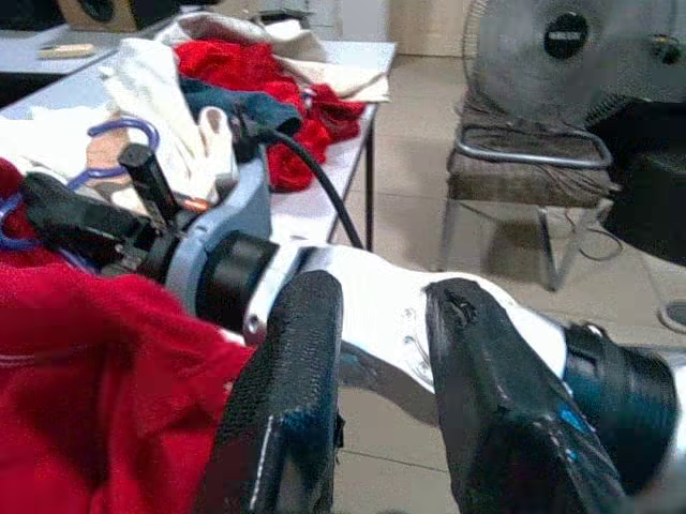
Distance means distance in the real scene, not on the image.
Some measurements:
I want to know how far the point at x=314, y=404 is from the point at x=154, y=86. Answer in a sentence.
The direct distance between the point at x=314, y=404 and the point at x=154, y=86 works out to 562 mm.
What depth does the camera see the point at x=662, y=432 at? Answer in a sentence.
From the lens, the point at x=662, y=432 is about 162 mm away.
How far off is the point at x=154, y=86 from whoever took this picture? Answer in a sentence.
The camera is separated from the point at x=154, y=86 by 522 mm.
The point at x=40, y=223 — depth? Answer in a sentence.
Relative to the camera, the point at x=40, y=223 sits at a depth of 222 mm.
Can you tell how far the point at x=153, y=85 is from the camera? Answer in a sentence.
The depth of the point at x=153, y=85 is 522 mm.
